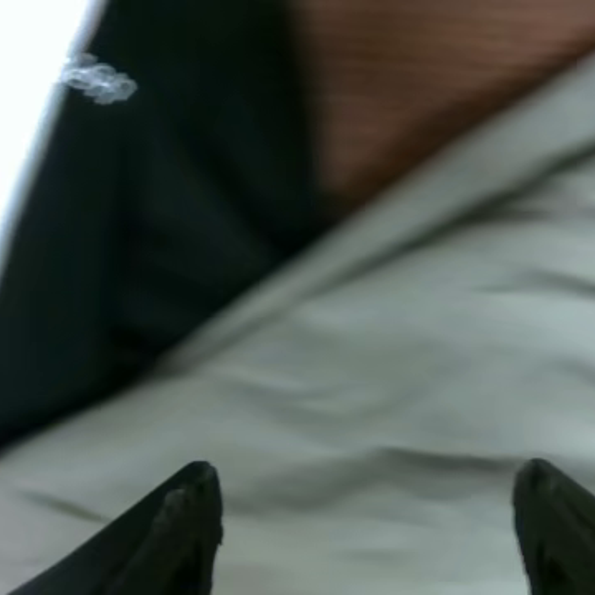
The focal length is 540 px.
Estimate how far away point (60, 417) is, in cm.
20.5
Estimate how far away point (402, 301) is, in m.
0.192
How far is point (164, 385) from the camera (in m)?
0.192
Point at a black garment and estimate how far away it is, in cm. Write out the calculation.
Position in the image: (172, 209)
Opposite edges: (27, 202), (248, 286)
Size in pixels = √((248 − 27)² + (286 − 202)²) = 236 px
Actual size ≈ 8.6 cm
Distance from the camera = focal length × actual size ÷ size in pixels = 540 × 8.6 ÷ 236 = 19.7 cm
